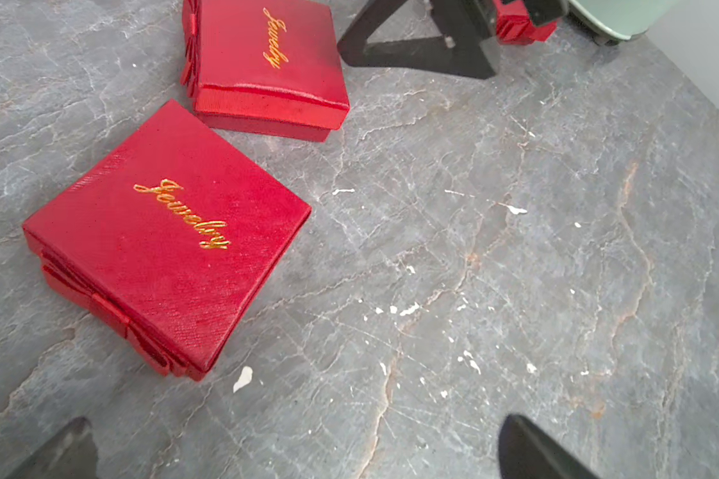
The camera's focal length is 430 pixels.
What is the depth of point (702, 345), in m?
0.30
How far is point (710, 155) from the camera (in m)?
0.44
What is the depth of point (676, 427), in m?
0.26
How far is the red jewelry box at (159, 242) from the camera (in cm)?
17.3
